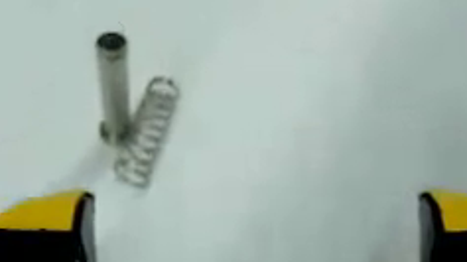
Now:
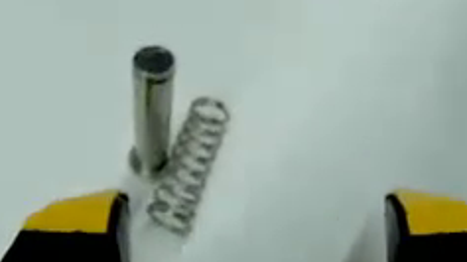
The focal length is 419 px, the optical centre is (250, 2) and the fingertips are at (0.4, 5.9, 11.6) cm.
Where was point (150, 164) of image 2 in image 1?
[116, 133]
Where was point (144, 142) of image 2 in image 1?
[110, 115]
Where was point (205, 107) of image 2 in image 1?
[159, 85]
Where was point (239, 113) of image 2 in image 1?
[189, 89]
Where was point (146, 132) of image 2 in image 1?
[111, 106]
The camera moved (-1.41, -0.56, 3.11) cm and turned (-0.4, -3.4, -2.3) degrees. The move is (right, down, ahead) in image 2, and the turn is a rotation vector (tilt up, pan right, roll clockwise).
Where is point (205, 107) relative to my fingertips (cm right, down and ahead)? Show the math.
Match in image 1: (159, 85)
Lens distortion: small
Without the rotation = (159, 85) rotated by (0.4, 3.4, 2.3) degrees = (182, 78)
Parallax in y = 78 - 107 = -29 px
Pixels from centre = 78 - 2 = 76 px
Depth = (focal length * move down - pixels from centre * move ahead) / parallax = (419 * (-0.56) - 76 * 3.11) / (-29) = (-234.64 - 236.36) / (-29) = -471 / (-29) = 16.2 cm
Right of the camera: about -1.8 cm
Down from the camera: about 4.2 cm
Offset = (right, down, depth) - fingertips = (-1.8, 4.2, 16.2) - (0.4, 5.9, 11.6) = (-2.2, -1.7, 4.6) cm
Between the fingers? no
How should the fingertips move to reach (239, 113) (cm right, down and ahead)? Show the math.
Match in image 1: (189, 89)
Lens distortion: small
Without the rotation = (189, 89) rotated by (0.4, 3.4, 2.3) degrees = (211, 83)
Parallax in y = 83 - 113 = -30 px
Pixels from centre = 83 - 2 = 81 px
Depth = (focal length * move down - pixels from centre * move ahead) / parallax = (419 * (-0.56) - 81 * 3.11) / (-30) = (-234.64 - 251.91) / (-30) = -486.55 / (-30) = 16.2 cm
Right of the camera = (x - centre x) * depth / focal length = (239 - 250) * 16.2 / 419 = -0.4 cm
Down from the camera = (y - centre y) * depth / focal length = (113 - 2) * 16.2 / 419 = 4.3 cm
Offset = (right, down, depth) - fingertips = (-0.4, 4.3, 16.2) - (0.4, 5.9, 11.6) = (-0.8, -1.6, 4.6) cm
Between the fingers? no
